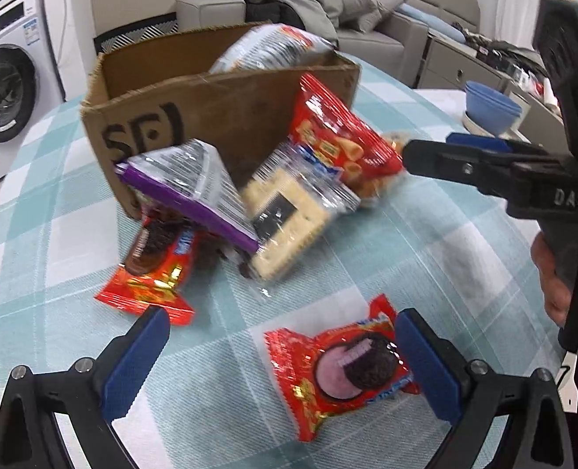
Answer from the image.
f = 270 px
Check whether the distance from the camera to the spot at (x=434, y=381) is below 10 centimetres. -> yes
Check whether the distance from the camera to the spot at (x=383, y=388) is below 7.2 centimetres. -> no
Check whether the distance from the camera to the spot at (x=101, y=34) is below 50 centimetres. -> no
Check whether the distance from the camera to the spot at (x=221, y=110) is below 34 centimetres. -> yes
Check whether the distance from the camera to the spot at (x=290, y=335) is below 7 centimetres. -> no
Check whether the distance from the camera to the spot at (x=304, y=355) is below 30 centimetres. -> yes
